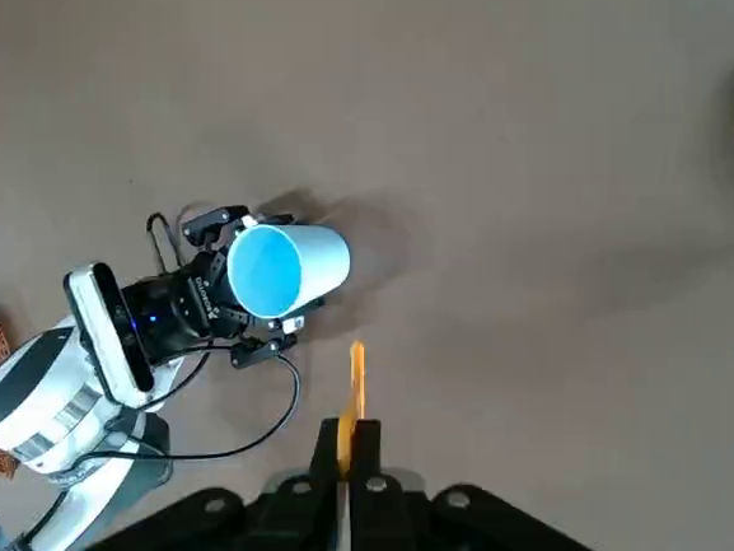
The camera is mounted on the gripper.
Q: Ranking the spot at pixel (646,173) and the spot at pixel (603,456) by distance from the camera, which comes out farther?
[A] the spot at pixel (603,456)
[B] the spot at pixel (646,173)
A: [A] the spot at pixel (603,456)
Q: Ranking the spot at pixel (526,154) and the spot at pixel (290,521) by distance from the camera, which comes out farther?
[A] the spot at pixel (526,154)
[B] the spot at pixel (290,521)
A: [A] the spot at pixel (526,154)
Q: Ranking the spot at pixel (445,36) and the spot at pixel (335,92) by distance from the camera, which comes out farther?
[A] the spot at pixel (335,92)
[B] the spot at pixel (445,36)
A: [A] the spot at pixel (335,92)
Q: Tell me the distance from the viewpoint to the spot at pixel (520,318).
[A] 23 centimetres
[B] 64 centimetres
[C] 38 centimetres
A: [C] 38 centimetres
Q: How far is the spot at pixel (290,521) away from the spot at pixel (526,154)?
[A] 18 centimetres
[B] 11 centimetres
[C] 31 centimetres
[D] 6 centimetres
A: [C] 31 centimetres
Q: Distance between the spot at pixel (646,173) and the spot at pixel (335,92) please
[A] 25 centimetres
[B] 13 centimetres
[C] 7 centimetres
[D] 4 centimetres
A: [A] 25 centimetres
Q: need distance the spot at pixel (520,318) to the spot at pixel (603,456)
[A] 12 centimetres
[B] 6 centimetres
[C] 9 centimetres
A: [A] 12 centimetres
